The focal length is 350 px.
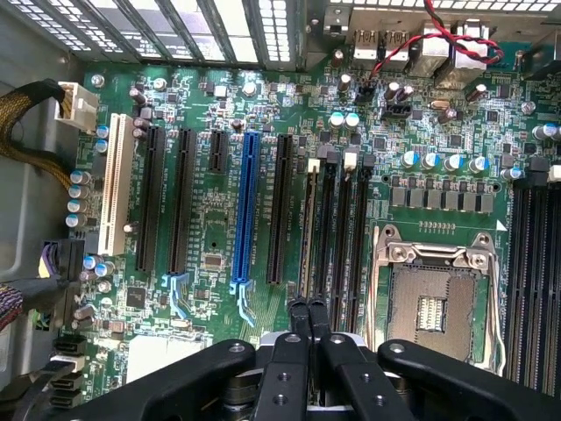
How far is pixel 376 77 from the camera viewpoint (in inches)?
8.33

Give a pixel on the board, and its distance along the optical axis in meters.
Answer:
(210, 219), 0.216 meters

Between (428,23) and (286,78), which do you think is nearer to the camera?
(428,23)

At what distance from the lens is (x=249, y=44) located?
19.1cm

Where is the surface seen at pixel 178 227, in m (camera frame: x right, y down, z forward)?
(-0.061, 0.008, 0.207)

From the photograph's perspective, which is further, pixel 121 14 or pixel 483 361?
pixel 483 361

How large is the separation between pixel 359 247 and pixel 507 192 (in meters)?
0.096

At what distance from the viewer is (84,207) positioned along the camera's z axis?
21.8cm

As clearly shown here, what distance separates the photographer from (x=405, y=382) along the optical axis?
97mm

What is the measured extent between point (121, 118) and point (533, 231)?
0.254 meters

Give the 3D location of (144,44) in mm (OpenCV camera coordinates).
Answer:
(-79, -99, 199)

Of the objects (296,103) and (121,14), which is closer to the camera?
(121,14)

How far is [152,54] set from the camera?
0.692 ft

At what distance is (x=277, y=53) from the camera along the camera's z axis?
0.195 m

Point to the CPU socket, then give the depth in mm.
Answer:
(429, 298), 205 mm

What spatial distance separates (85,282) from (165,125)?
0.112 meters

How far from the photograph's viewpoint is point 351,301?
0.204 metres

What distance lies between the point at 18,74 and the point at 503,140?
0.279 meters

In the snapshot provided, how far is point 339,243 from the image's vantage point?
0.205 metres
